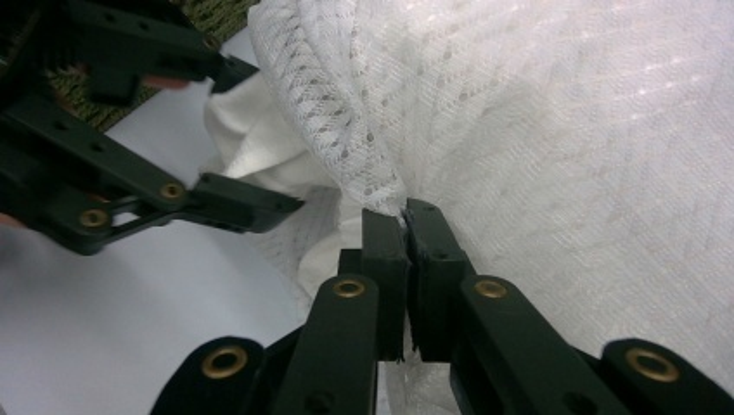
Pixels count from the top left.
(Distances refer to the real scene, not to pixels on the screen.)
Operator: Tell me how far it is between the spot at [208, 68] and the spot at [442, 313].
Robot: 15.6 cm
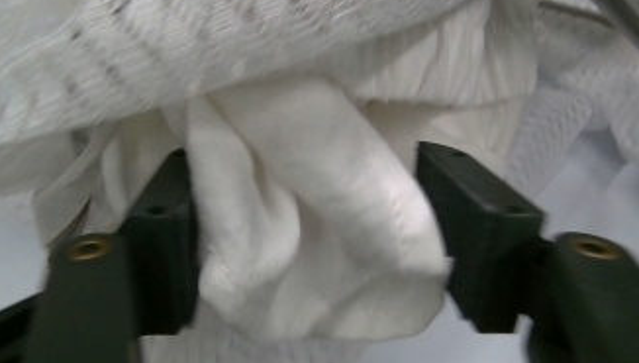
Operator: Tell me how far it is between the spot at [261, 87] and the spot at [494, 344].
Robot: 14.0 cm
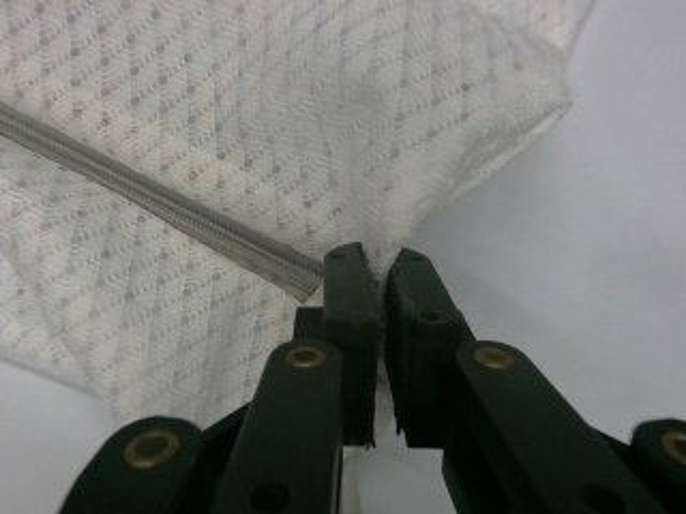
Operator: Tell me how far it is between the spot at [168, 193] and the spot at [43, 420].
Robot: 7.2 cm
